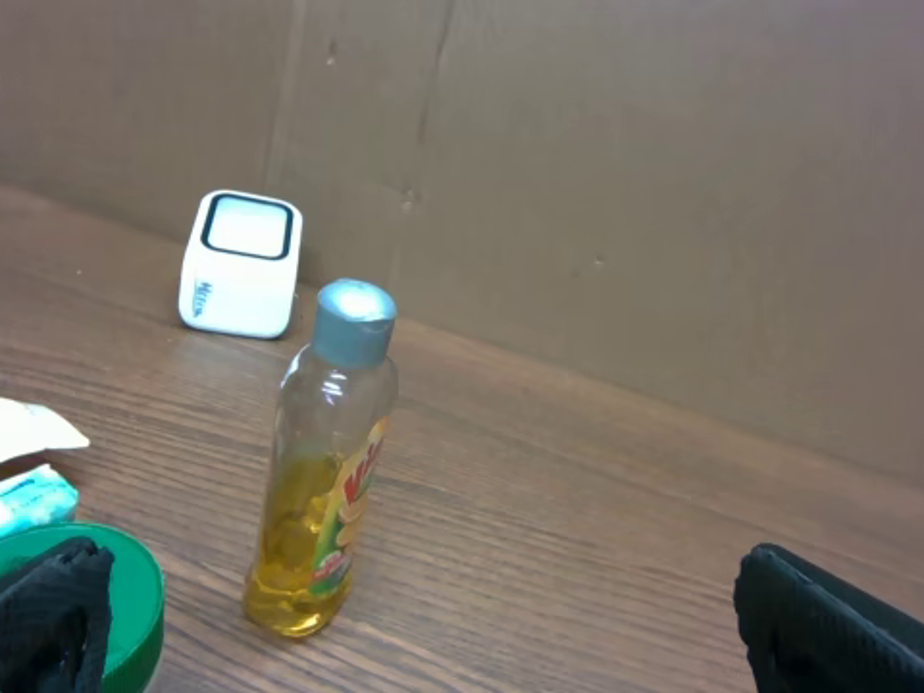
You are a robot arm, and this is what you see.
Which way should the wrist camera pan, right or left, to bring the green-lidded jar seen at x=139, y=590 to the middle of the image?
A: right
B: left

B

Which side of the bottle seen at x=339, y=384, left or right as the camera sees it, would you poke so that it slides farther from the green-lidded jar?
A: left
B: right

A

